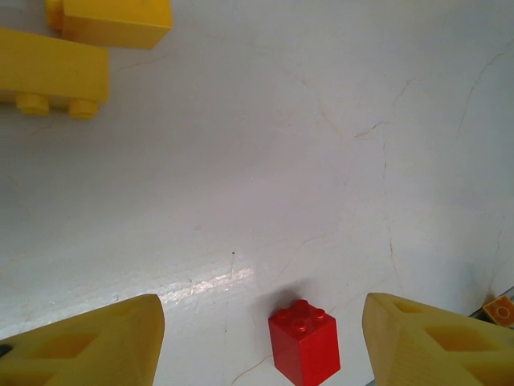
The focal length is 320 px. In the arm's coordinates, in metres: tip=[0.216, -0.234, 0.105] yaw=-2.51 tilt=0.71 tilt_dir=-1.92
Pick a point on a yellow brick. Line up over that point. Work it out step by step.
Yellow brick: at (46, 71)
Spot straight below the gripper: (163, 249)
Error right in the image ≈ -0.049 m
Error up in the image ≈ 0.075 m
Image right, in the arm's axes = (cos(yaw), sin(yaw)) = (cos(-2.51), sin(-2.51)) = (-0.807, -0.590)
Image up, in the arm's axes = (-sin(yaw), cos(yaw)) = (0.590, -0.807)
Move = error right * image right + error up * image up = -0.049 * (-0.807, -0.590) + 0.075 * (0.590, -0.807) = (0.084, -0.032) m
New position = tip + move = (0.216, -0.234) + (0.084, -0.032) = (0.300, -0.266) m
Distance to move = sqrt(0.084^2 + (-0.032)^2) = 0.090 m
Already lined up (within 0.02 m)? 0.090 >= 0.02, so no
